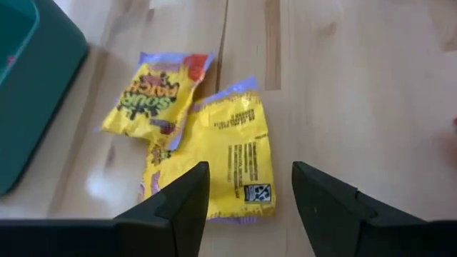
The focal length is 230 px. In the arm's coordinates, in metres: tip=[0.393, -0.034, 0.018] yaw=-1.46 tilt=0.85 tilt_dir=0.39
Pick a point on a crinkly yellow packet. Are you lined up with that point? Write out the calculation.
Crinkly yellow packet: at (148, 115)
Going straight down, the gripper lands at: (254, 173)
Error right in the image ≈ -0.065 m
Error up in the image ≈ 0.042 m
Image right, in the arm's axes = (cos(yaw), sin(yaw)) = (cos(-1.46), sin(-1.46)) = (0.111, -0.994)
Image up, in the arm's axes = (-sin(yaw), cos(yaw)) = (0.994, 0.111)
Move = error right * image right + error up * image up = -0.065 * (0.111, -0.994) + 0.042 * (0.994, 0.111) = (0.035, 0.069) m
Goal = tip + move = (0.393, -0.034) + (0.035, 0.069) = (0.428, 0.035) m
Length of the move = sqrt(0.035^2 + 0.069^2) = 0.077 m
Lined up (within 0.02 m)? 0.077 >= 0.02, so no
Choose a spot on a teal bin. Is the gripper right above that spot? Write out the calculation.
Teal bin: at (43, 45)
Going straight down, the gripper lands at: (254, 173)
Error right in the image ≈ -0.168 m
Error up in the image ≈ 0.118 m
Image right, in the arm's axes = (cos(yaw), sin(yaw)) = (cos(-1.46), sin(-1.46)) = (0.111, -0.994)
Image up, in the arm's axes = (-sin(yaw), cos(yaw)) = (0.994, 0.111)
Move = error right * image right + error up * image up = -0.168 * (0.111, -0.994) + 0.118 * (0.994, 0.111) = (0.099, 0.180) m
Goal = tip + move = (0.393, -0.034) + (0.099, 0.180) = (0.492, 0.146) m
Length of the move = sqrt(0.099^2 + 0.180^2) = 0.205 m
Lined up (within 0.02 m)? 0.205 >= 0.02, so no
